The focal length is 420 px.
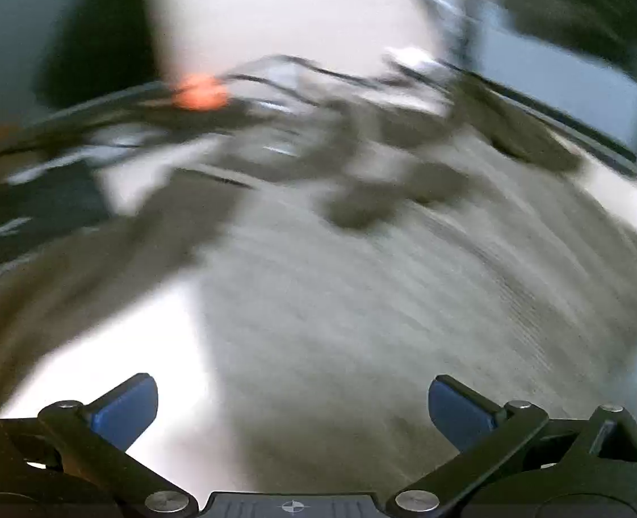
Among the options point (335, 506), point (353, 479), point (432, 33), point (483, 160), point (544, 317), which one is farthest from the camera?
point (432, 33)

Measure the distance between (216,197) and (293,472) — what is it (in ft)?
0.824

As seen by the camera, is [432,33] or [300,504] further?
[432,33]

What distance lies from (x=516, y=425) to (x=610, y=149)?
538mm

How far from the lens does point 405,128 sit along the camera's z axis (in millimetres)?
456

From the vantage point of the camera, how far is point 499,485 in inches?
2.40

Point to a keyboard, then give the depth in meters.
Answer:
(5, 218), 0.334 meters

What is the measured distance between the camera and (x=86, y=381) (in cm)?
24.5

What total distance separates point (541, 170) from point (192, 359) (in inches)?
15.22

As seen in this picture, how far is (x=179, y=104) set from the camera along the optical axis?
50.7cm

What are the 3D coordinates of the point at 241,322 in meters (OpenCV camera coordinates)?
(-0.051, 0.042, 0.279)

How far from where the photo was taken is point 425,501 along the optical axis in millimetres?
60

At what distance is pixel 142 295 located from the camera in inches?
11.65

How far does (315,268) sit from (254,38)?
1.279ft

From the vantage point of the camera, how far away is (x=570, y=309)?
26.9cm

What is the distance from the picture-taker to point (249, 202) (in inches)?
14.38

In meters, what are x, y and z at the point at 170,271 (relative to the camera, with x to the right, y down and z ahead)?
(-0.112, 0.009, 0.311)

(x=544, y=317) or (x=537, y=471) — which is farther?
(x=544, y=317)
